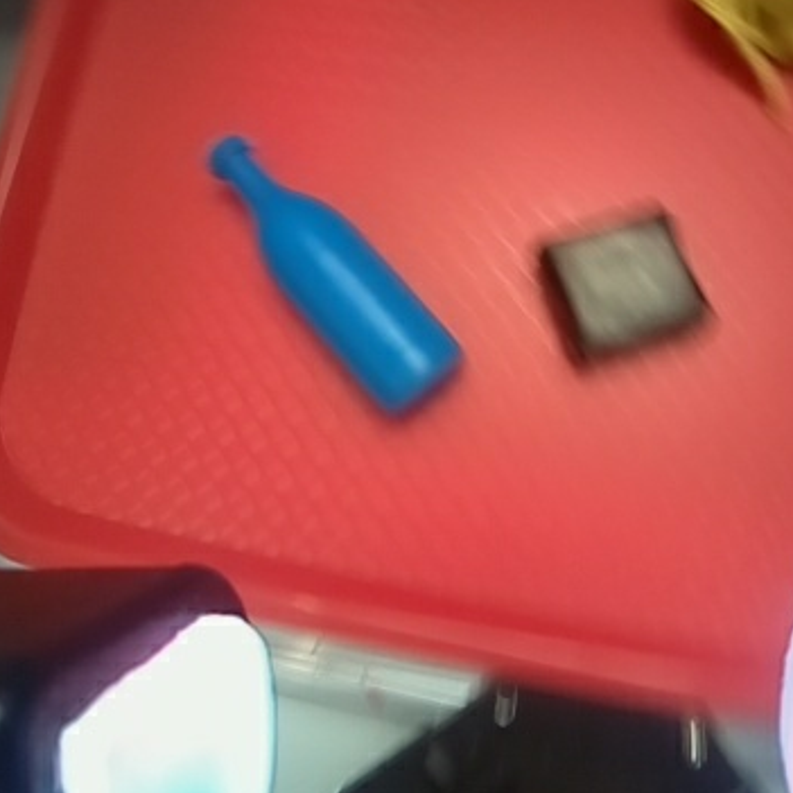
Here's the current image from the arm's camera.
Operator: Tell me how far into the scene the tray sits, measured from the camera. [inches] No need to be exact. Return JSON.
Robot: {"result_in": 12}
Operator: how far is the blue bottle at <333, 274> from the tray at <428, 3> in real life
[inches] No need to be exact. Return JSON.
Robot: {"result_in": 5}
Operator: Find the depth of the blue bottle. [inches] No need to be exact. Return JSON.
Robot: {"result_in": 11}
